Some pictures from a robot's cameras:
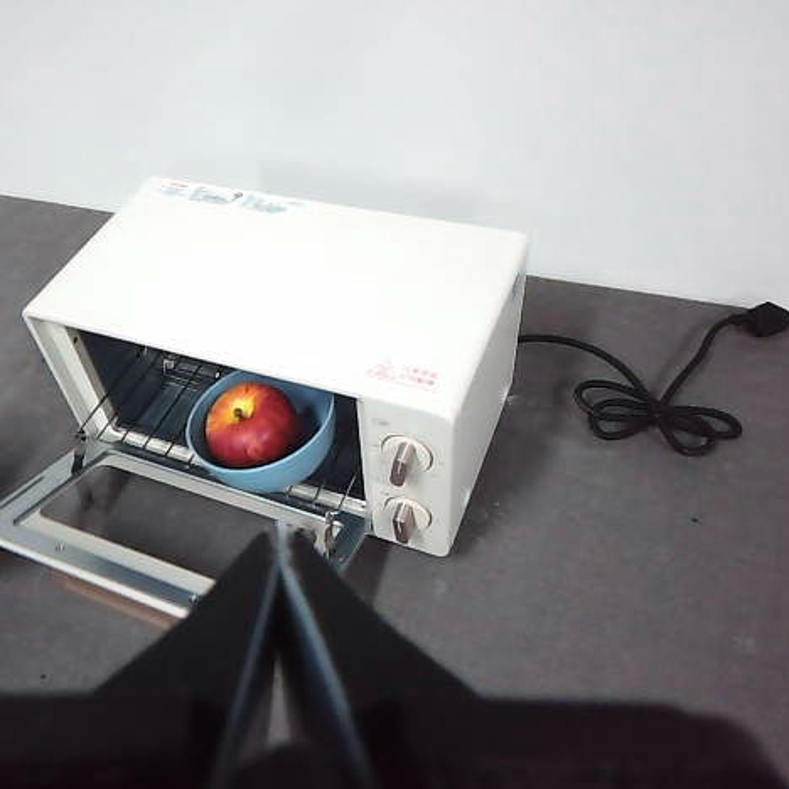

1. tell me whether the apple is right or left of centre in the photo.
left
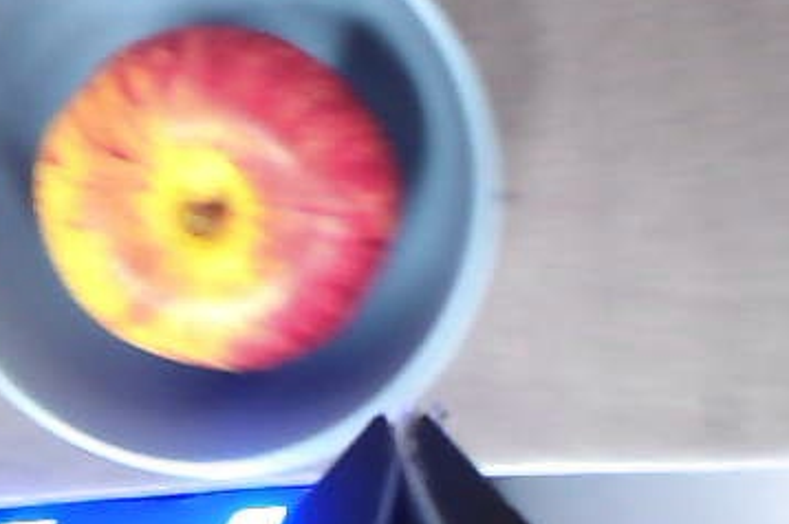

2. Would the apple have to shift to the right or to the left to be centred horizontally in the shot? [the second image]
right
